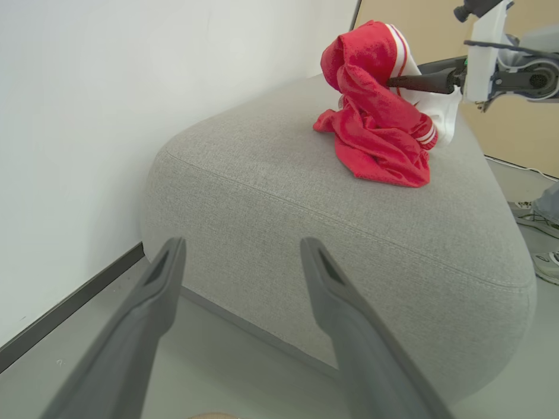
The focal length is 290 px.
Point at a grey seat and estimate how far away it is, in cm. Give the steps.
Position in the image: (320, 195)
Edge pixels: (152, 164), (536, 285)
Size in pixels = √((536 − 152)² + (285 − 164)²) = 403 px
Real size ≈ 49.5 cm
Distance from the camera = focal length × real size / size in pixels = 290 × 49.5 / 403 = 35.6 cm
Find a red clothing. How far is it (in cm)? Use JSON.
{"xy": [374, 136], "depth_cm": 36.2}
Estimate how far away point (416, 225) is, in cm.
31.9
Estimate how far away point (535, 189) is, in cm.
127.4
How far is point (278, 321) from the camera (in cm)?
40.5
